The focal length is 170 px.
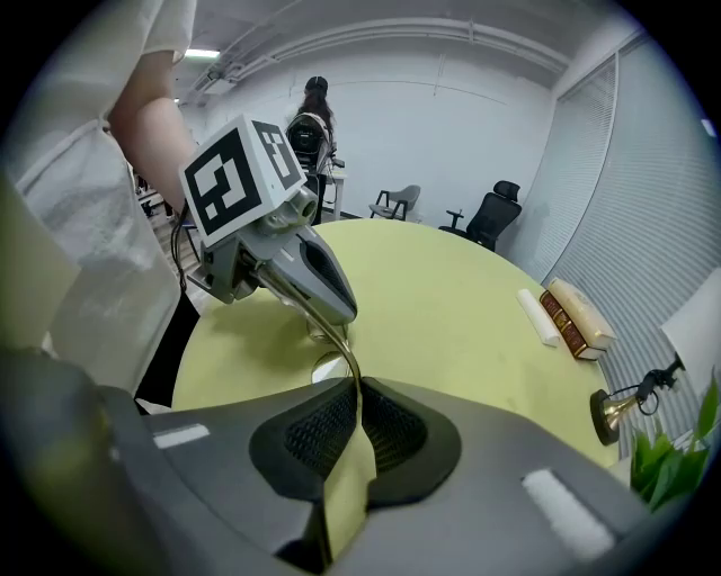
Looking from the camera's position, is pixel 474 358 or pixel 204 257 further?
pixel 474 358

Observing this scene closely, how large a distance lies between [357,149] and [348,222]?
7.914 feet

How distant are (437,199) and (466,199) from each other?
1.241 feet

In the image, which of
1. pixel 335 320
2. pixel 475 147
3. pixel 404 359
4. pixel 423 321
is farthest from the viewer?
pixel 475 147

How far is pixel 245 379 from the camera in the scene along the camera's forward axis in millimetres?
146

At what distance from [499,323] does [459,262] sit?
8.83 inches

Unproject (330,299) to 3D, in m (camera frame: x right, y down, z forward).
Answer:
(-0.026, 0.009, 0.151)

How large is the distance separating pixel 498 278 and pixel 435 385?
1.425 ft

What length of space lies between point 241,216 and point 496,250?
247.4cm

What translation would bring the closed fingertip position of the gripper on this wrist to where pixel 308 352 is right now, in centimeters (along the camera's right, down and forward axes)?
(-5.3, 2.0, 7.9)

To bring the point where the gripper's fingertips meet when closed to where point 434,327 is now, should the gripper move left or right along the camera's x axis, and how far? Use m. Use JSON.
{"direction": "right", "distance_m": 0.120}

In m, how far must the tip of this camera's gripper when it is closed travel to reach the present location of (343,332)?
0.107

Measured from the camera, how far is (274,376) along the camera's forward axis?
0.157m

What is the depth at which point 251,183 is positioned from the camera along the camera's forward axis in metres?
0.075

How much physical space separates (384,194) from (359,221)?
195.6cm

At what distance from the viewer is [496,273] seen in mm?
446

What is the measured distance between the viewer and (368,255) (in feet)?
1.247

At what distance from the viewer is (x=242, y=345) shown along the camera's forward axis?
17.3 cm

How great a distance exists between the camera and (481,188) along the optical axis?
5.287 feet

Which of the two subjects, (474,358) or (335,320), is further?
(474,358)

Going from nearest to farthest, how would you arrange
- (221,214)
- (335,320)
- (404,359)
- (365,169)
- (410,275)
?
1. (221,214)
2. (335,320)
3. (404,359)
4. (410,275)
5. (365,169)

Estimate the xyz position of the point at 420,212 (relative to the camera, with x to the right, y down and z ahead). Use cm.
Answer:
(85.6, -109.6, 219.1)

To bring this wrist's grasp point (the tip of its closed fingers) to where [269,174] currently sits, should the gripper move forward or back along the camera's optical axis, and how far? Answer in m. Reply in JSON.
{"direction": "back", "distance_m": 0.025}

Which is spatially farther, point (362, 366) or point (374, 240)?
point (374, 240)

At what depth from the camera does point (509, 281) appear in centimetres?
42.5

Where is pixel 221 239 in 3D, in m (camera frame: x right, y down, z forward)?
(-0.087, -0.032, 0.087)

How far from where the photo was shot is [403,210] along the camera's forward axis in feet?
5.769
